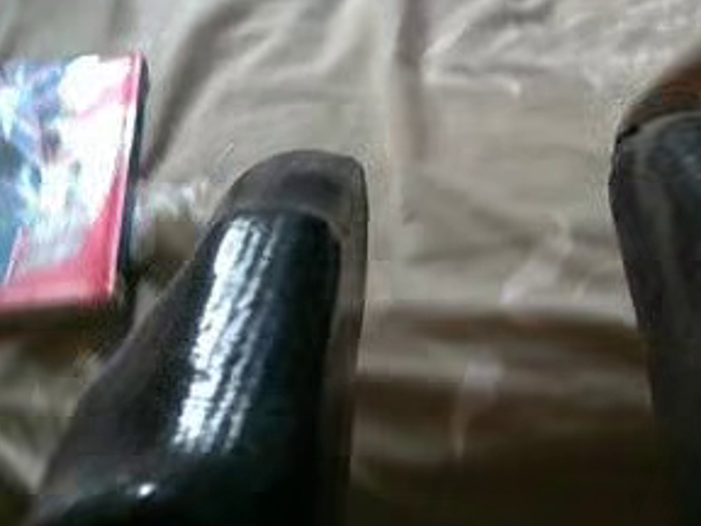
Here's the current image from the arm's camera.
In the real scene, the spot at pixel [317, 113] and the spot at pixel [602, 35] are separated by 8.7 inches, point to point.
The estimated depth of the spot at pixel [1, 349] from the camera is 19.6 inches.
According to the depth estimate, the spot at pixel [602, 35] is 26.8 inches from the camera.
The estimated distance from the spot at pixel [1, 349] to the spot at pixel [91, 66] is 8.8 inches.
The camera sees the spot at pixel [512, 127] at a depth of 23.8 inches.
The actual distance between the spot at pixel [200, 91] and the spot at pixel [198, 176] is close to 3.3 inches.
